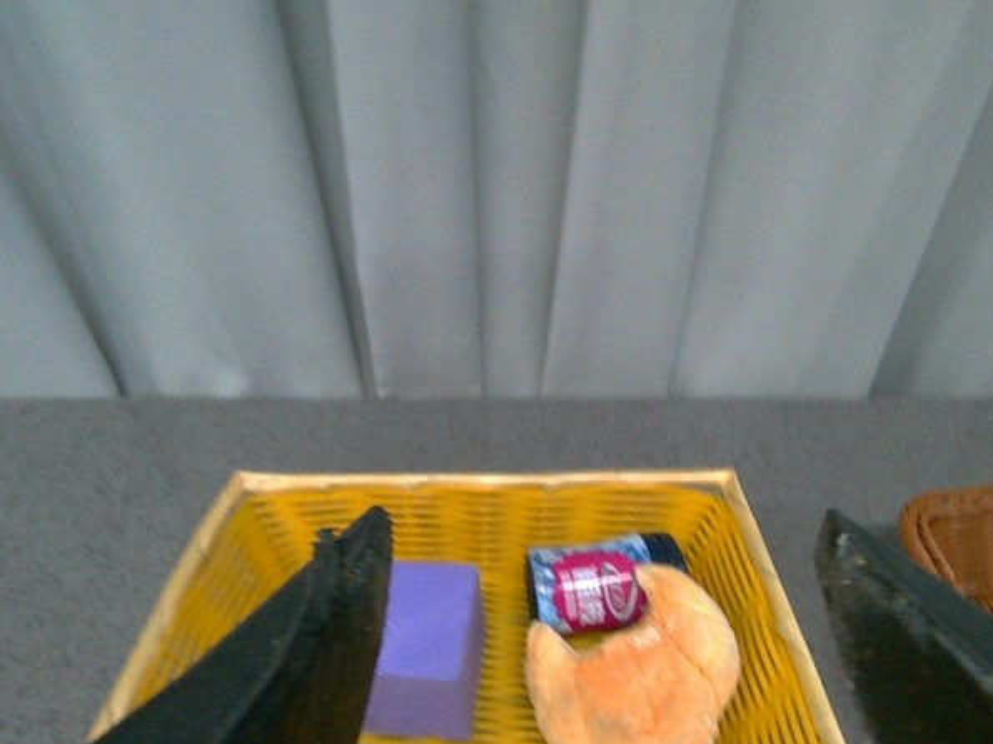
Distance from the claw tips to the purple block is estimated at 0.20 meters.
